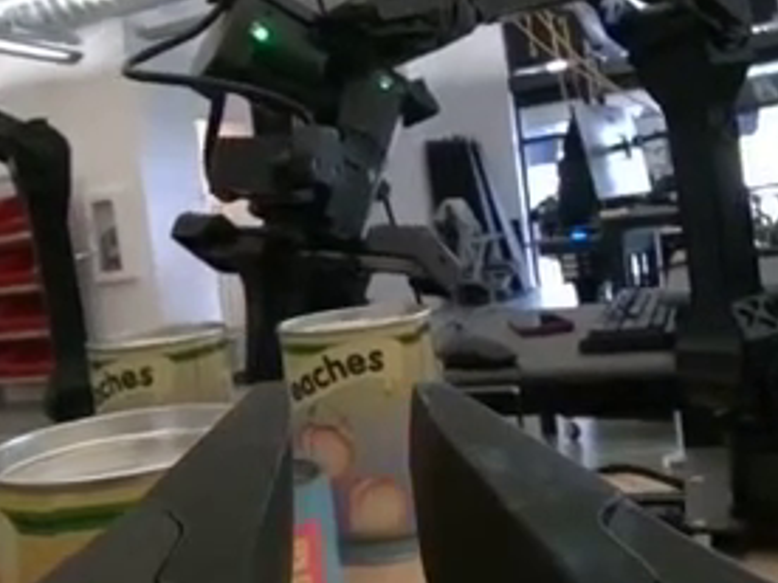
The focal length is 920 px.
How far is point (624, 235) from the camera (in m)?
3.70
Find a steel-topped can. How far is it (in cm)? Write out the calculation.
Position in the image: (159, 367)
Opposite edges: (93, 373), (228, 360)
Apparent size = sqrt((228 - 93)^2 + (373 - 360)^2) = 136 px
True size ≈ 6.0 cm
Depth = focal length * true size / apparent size = 920 * 6.0 / 136 = 40.6 cm
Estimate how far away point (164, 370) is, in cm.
40.1
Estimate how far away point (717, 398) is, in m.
0.70
